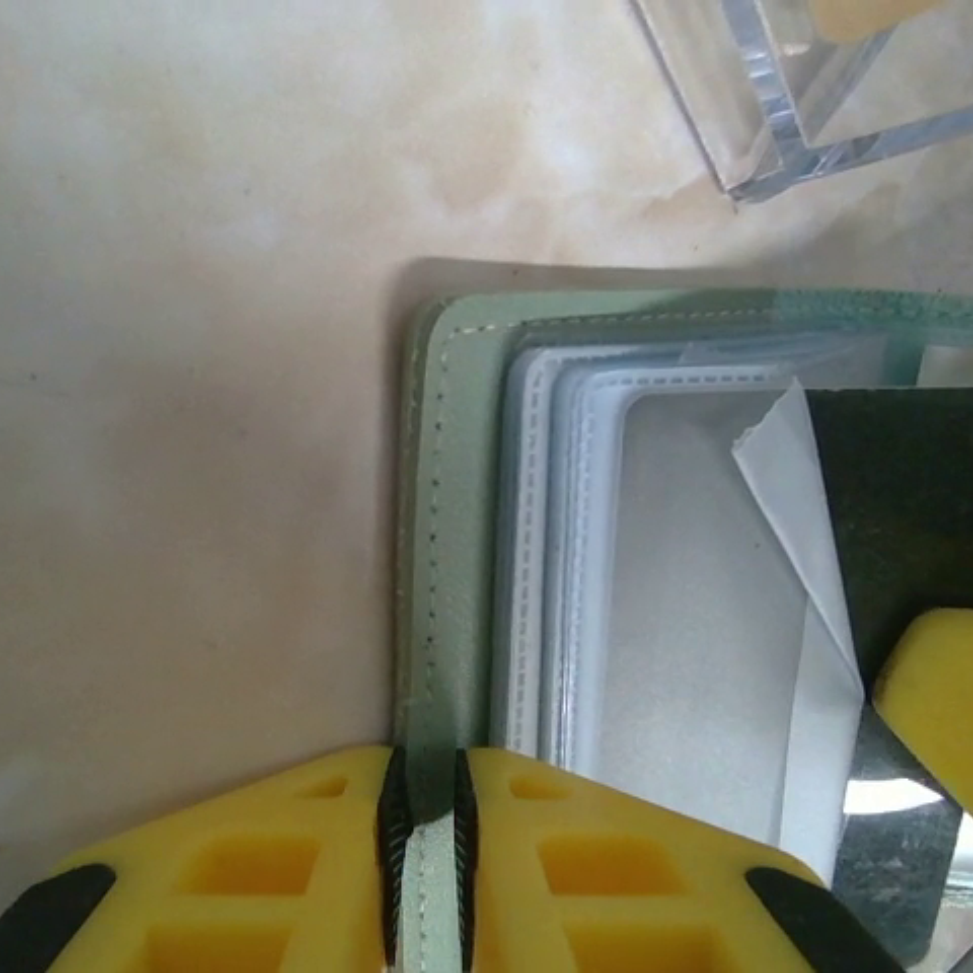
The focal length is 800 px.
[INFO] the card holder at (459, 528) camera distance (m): 0.085
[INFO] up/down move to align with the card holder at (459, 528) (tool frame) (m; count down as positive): -0.031
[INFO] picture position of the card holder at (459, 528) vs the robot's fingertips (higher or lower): higher
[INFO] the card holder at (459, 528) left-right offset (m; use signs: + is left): -0.003
